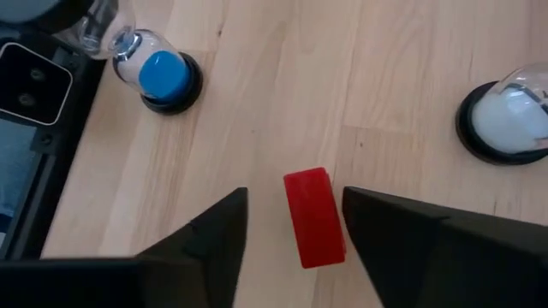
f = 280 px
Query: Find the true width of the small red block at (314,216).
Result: Best guess: 1.7 cm.
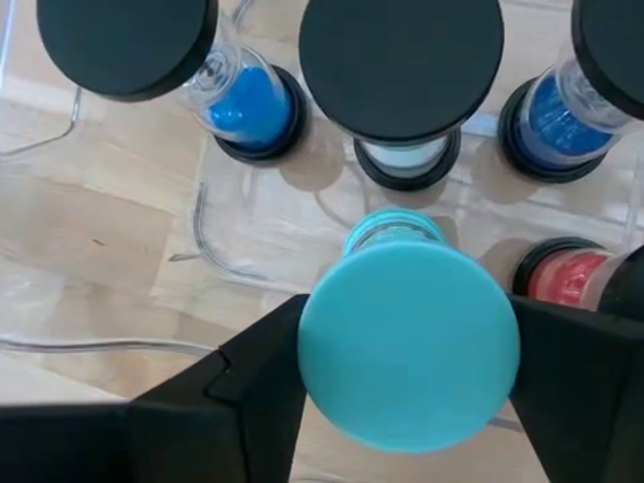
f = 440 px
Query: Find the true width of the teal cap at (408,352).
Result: Best guess: 4.2 cm.
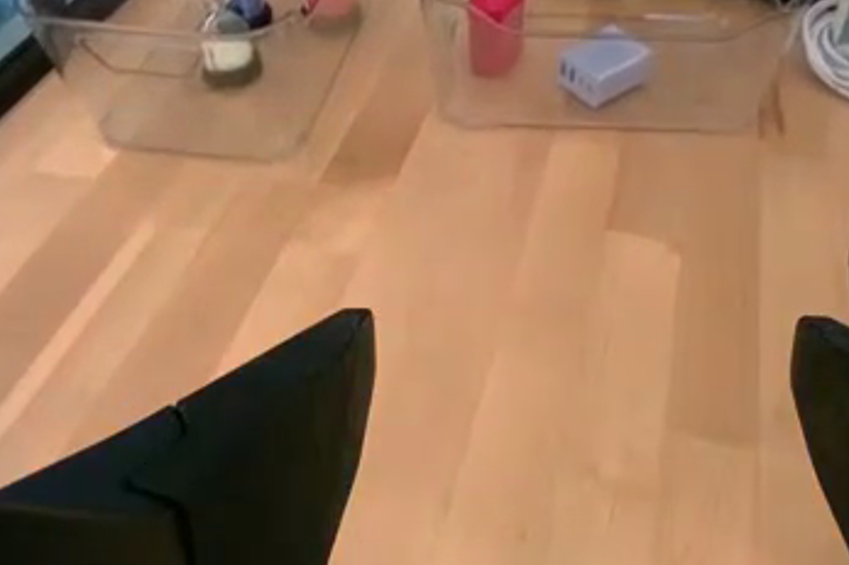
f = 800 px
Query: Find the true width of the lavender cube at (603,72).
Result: Best guess: 5.7 cm.
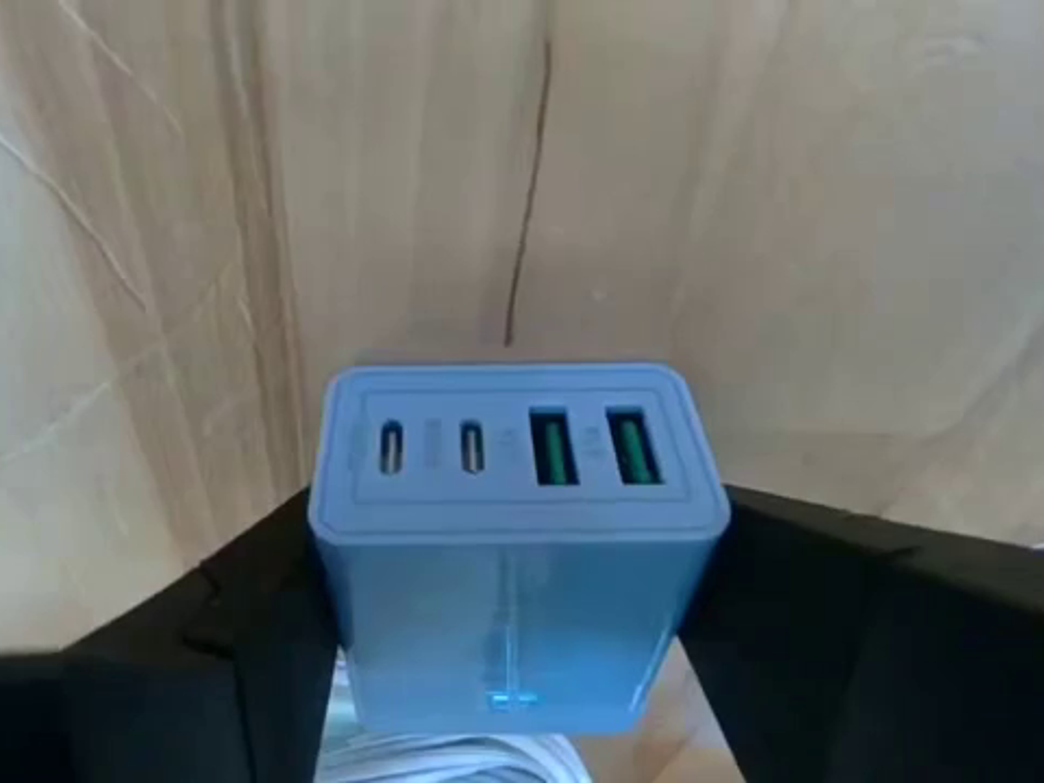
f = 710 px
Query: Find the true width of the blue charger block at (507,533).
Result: Best guess: 4.2 cm.
